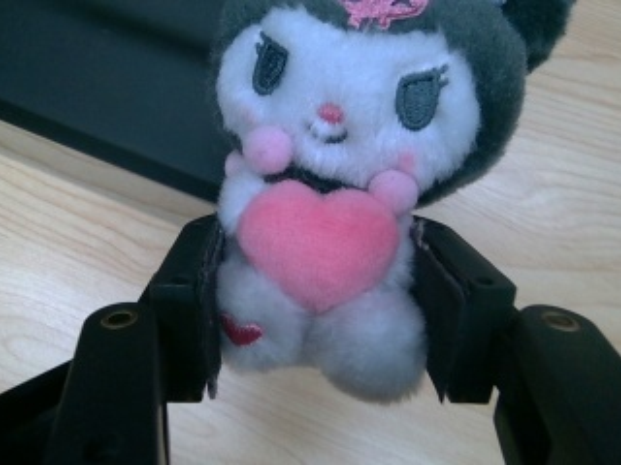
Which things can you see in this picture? A plush toy, black gripper jaws, a dark flat object and a wood-look surface.
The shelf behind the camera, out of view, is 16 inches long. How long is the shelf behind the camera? The shelf behind the camera is 16 inches long.
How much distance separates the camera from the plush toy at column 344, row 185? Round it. 3 inches
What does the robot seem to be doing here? The gripper seems to be grasping a plush toy to pick it up or move it.
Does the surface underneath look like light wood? Yes, it does.
